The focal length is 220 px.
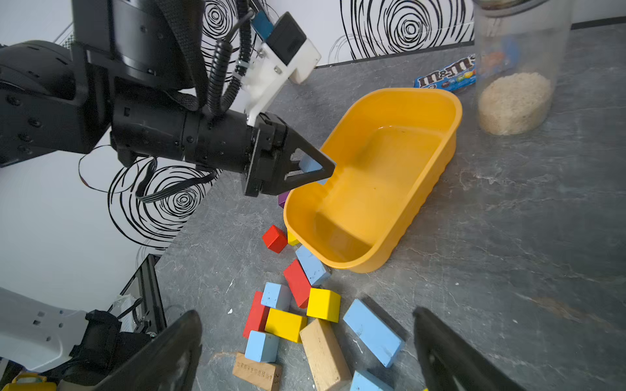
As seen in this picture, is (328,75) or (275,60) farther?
(328,75)

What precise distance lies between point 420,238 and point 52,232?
0.807 meters

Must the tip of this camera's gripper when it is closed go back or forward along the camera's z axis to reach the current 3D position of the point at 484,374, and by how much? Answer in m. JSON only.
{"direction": "back", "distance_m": 0.035}

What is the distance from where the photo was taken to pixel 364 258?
0.727 ft

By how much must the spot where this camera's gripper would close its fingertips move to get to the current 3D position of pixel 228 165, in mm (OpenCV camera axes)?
(-76, -77, 117)

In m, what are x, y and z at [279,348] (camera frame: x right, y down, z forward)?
(-0.036, 0.195, 0.297)

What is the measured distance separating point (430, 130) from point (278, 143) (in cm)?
23.7

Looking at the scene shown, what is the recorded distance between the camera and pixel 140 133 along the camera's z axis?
0.176 m

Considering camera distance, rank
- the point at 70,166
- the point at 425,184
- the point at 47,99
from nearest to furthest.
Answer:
the point at 47,99
the point at 425,184
the point at 70,166

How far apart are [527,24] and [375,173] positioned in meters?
0.204

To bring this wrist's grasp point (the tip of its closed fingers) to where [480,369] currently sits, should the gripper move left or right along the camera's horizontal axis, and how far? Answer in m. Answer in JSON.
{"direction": "right", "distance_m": 0.049}

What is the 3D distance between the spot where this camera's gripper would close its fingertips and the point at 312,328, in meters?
0.185

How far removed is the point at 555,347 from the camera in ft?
0.560

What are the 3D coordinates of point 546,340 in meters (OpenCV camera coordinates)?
(0.193, 0.109, 0.174)

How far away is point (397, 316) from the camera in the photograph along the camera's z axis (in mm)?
239

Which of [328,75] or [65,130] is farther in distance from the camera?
[328,75]

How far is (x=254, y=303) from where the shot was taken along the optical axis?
0.340 meters

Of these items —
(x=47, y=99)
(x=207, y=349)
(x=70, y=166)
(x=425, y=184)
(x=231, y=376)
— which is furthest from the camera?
(x=70, y=166)

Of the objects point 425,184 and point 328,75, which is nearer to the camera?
point 425,184

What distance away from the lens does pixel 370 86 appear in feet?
1.507

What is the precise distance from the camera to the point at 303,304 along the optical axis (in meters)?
0.295

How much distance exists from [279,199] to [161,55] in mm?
277

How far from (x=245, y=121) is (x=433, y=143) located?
10.17 inches

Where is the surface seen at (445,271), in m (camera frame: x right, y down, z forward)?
(0.149, 0.078, 0.234)

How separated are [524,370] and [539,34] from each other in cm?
25.4

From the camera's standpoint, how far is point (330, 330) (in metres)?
0.261

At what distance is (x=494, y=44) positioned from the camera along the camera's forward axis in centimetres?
20.0
